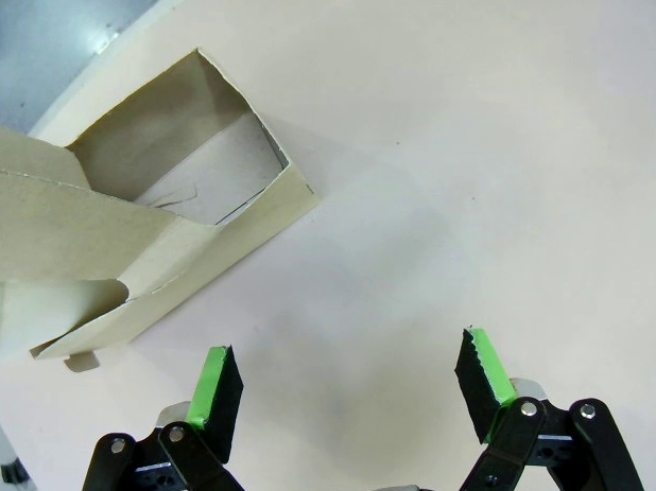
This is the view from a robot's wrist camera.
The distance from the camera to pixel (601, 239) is 21.5 centimeters.
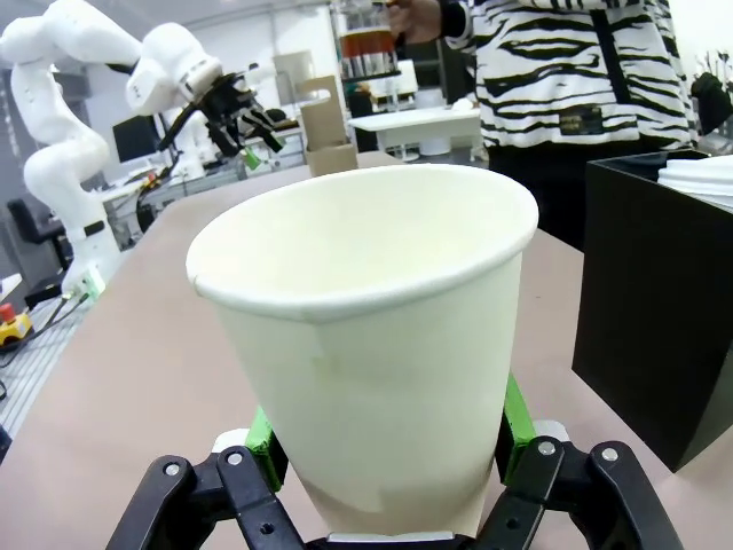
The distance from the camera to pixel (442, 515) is 10.4 centimeters.
